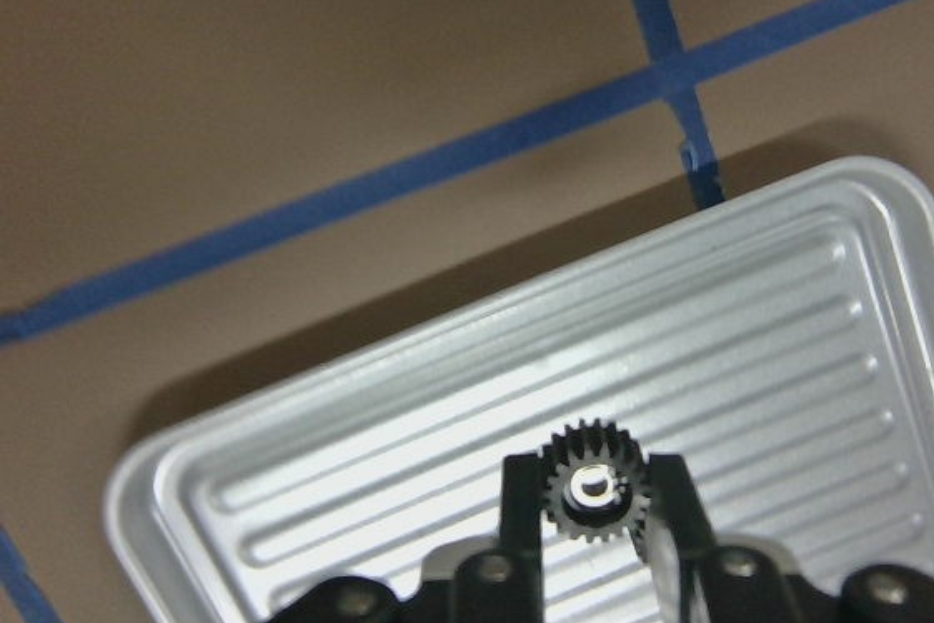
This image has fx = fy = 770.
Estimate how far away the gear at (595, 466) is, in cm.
15.0
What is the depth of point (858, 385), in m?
0.24
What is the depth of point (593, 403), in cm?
23.8
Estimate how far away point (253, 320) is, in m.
0.23
